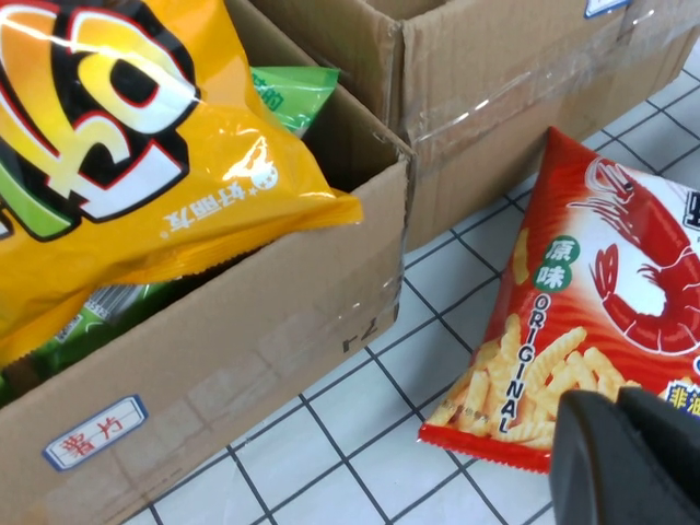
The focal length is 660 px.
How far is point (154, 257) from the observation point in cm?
25.2

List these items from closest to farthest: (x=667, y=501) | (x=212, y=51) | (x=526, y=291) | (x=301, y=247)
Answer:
(x=667, y=501)
(x=212, y=51)
(x=301, y=247)
(x=526, y=291)

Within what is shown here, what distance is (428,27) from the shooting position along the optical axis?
0.278 metres

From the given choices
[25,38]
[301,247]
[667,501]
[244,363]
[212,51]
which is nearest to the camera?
[667,501]

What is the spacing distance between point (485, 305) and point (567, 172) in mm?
94

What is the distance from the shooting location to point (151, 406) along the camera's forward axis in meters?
0.272

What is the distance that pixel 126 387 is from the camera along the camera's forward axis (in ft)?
0.826

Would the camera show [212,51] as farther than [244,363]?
No

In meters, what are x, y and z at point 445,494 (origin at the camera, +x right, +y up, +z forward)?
(0.053, -0.120, 0.354)

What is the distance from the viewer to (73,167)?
221mm

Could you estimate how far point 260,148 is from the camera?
9.42 inches

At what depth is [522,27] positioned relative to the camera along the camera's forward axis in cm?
31.5

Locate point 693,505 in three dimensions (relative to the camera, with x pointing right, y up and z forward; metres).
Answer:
(0.040, -0.027, 0.077)

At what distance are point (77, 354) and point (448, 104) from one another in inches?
8.20

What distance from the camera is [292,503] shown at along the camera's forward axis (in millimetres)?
354

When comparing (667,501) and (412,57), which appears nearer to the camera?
(667,501)

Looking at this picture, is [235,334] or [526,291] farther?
[526,291]

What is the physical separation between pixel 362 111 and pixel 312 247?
0.238 feet

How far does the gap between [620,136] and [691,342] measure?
0.700 ft

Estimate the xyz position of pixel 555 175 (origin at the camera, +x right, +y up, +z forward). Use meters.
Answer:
(0.126, 0.058, 0.400)

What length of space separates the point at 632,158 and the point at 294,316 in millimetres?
306

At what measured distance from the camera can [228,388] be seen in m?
0.309

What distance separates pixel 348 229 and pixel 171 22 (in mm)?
104
